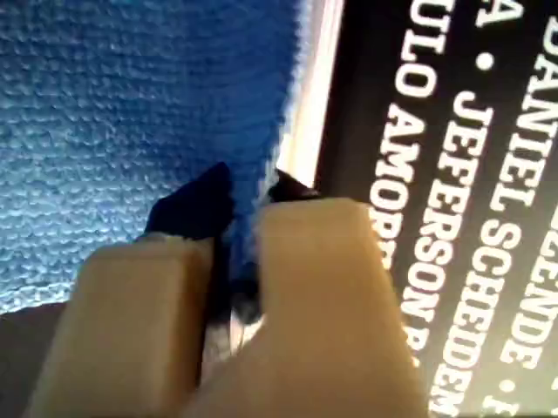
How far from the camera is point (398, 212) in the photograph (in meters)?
0.357

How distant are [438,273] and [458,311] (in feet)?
0.119

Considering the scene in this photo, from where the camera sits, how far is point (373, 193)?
35.8 cm

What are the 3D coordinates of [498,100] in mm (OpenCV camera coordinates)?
(150, -89, 313)

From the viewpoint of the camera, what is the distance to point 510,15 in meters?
0.296

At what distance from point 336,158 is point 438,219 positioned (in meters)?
0.092

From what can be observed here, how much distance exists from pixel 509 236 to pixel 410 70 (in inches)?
5.70

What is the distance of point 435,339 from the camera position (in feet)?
1.244

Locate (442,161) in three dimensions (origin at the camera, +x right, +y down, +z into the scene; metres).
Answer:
(0.119, -0.049, 0.336)

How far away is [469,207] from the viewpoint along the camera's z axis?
1.116ft

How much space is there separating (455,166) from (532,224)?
0.071 m

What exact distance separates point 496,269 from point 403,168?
107 mm

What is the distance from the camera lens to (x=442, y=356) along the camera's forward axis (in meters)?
0.382

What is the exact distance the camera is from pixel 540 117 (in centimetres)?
30.8

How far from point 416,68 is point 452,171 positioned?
0.265ft

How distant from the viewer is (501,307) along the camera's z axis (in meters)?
0.354

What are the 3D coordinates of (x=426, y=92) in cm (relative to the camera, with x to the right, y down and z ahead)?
(10.4, -9.8, 32.5)

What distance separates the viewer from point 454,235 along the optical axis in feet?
1.146
